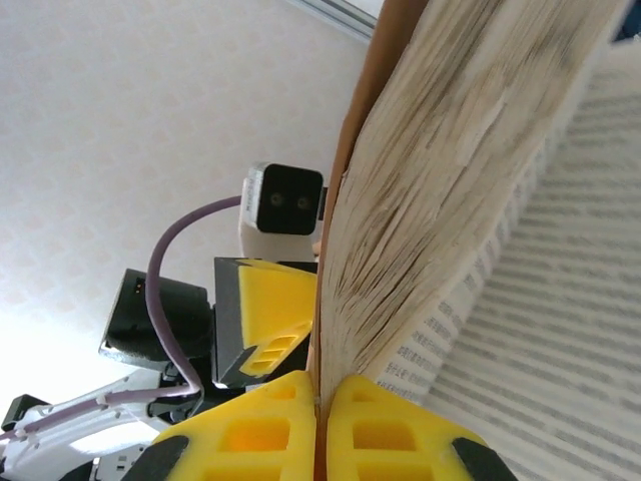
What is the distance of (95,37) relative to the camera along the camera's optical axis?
64.1 centimetres

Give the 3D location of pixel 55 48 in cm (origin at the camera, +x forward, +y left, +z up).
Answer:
(62.3, 42.2, 31.1)

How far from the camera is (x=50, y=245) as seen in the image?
661 millimetres

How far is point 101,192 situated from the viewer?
67.8cm

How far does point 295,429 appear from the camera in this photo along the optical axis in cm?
6.7

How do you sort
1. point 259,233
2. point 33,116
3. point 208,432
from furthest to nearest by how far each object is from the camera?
point 33,116 → point 259,233 → point 208,432

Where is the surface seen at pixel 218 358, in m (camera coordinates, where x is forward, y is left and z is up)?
(0.172, 0.044, -0.050)

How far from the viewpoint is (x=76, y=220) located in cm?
67.0

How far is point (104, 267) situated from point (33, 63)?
13.48 inches

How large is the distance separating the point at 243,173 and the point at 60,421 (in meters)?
0.515

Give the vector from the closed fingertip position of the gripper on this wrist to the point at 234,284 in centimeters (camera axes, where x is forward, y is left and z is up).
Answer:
(6.6, 3.5, 2.0)

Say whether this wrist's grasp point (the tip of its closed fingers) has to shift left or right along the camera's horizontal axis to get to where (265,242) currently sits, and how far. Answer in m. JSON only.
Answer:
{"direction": "left", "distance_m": 0.034}

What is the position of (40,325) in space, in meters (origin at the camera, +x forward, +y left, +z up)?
(0.677, 0.485, -0.141)

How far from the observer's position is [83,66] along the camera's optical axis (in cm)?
64.0

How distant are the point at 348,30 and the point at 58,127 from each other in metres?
0.565

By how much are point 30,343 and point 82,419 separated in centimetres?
43.6

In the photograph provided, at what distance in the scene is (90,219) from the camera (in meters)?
0.678

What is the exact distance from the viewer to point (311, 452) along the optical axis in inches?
2.41

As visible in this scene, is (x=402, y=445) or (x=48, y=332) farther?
(x=48, y=332)

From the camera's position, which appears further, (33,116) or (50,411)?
(33,116)

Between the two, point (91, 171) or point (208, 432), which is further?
point (91, 171)

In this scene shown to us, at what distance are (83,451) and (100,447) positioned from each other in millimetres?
17

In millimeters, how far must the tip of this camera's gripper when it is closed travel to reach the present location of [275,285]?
67

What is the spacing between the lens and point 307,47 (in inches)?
30.74

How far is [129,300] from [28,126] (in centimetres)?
55.1

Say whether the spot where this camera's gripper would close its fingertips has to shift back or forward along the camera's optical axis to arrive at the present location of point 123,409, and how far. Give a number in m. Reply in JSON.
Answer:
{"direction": "forward", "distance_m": 0.240}

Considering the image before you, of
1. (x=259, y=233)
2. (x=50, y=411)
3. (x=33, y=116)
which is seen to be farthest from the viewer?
(x=33, y=116)
